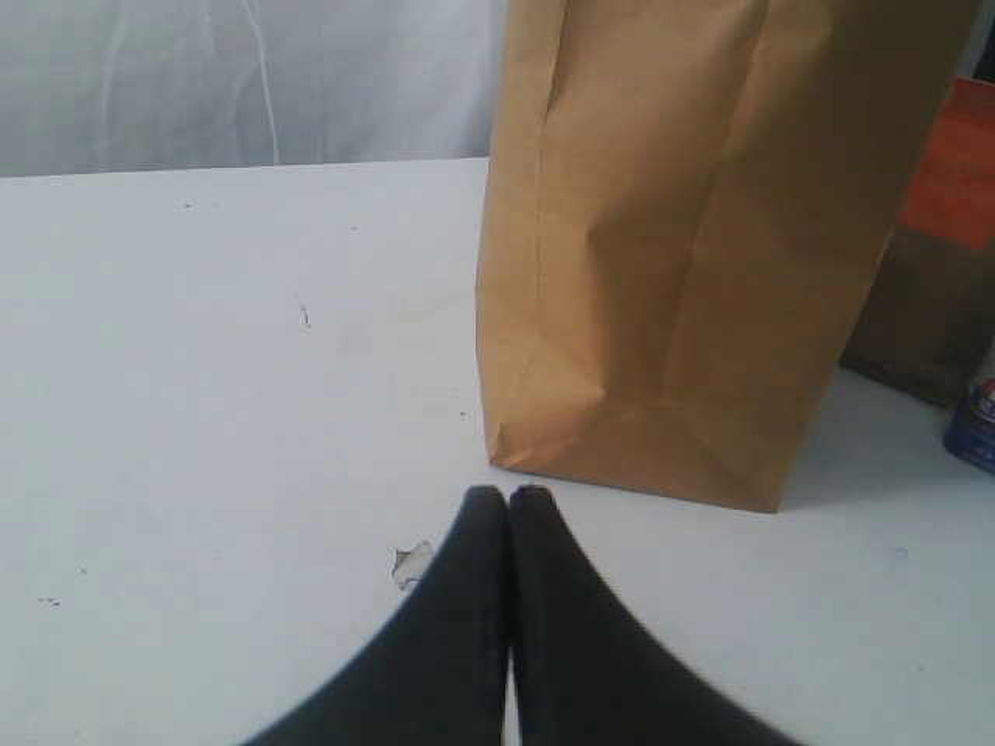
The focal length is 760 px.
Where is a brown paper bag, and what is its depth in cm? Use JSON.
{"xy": [703, 159], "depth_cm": 27.2}
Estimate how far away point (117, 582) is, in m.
0.311
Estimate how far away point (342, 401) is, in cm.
42.1
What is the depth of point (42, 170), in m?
0.718
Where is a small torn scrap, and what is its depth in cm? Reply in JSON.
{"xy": [412, 563], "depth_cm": 33.0}
